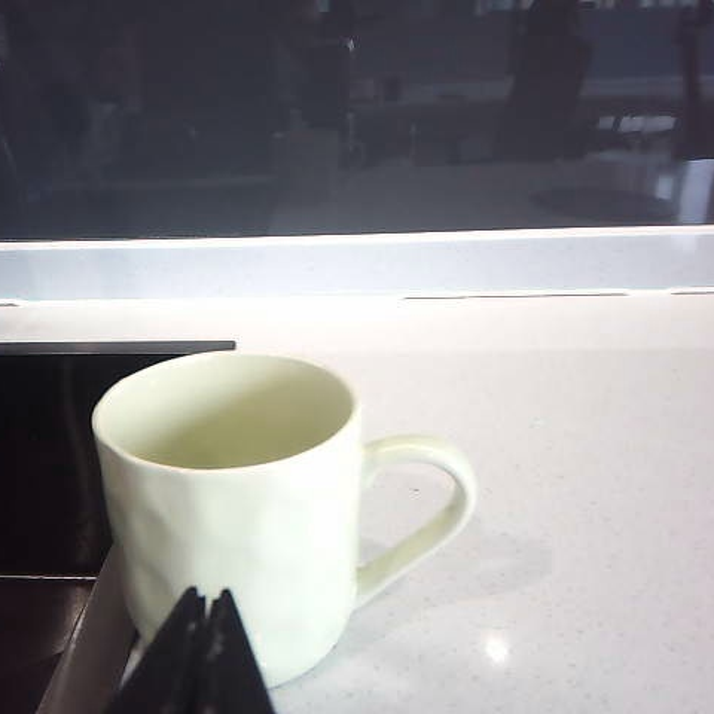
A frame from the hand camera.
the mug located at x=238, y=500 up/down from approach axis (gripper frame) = down 53 millimeters
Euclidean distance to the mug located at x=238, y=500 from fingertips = 96 millimeters
